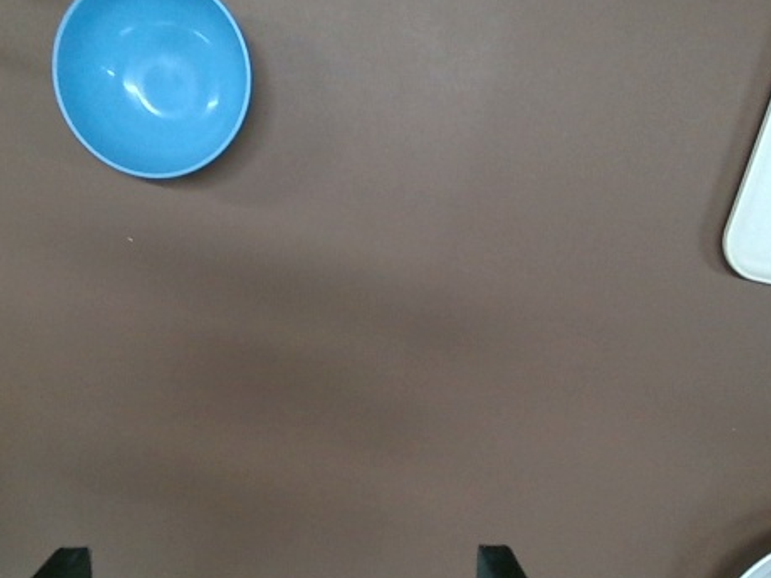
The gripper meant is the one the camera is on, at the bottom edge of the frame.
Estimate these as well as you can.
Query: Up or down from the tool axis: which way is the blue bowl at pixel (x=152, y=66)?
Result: up
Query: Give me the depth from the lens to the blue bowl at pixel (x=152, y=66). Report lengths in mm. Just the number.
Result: 470
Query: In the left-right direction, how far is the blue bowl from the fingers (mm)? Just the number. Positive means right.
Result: -118
